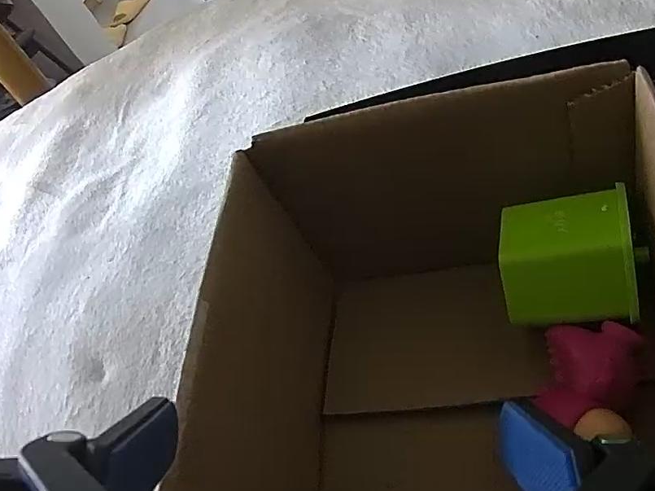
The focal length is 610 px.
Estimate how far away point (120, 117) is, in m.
0.58
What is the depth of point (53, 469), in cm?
8.4
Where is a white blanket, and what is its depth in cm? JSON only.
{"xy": [15, 297], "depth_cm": 44.2}
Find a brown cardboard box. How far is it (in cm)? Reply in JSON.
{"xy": [355, 357], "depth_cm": 25.4}
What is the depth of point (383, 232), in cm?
24.8
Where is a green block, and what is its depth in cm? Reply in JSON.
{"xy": [567, 250], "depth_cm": 18.9}
